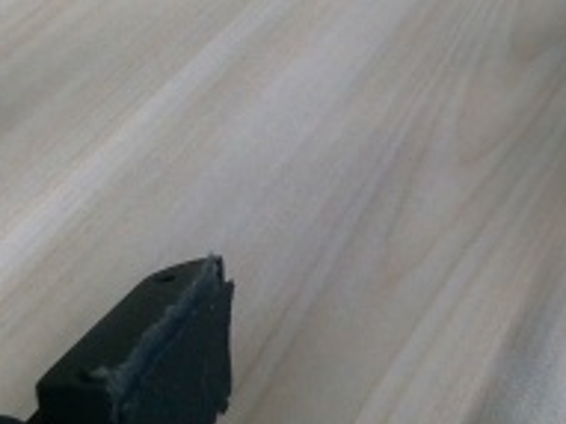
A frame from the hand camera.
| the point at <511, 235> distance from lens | 152 millimeters |
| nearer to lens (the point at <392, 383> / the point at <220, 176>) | the point at <392, 383> |
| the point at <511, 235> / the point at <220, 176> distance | 73 millimeters |
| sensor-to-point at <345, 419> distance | 131 millimeters |
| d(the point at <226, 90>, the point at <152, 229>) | 46 millimeters |
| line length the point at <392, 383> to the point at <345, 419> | 13 millimeters |
